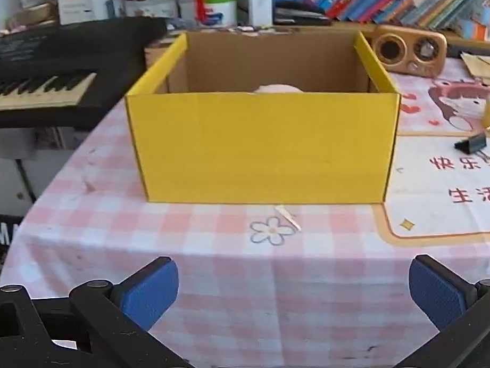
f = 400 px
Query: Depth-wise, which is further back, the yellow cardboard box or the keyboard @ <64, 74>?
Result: I think the keyboard.
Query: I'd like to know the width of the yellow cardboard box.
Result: My estimate is 233 mm.
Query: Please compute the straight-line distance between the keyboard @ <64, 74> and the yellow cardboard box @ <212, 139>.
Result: Just about 502 mm.
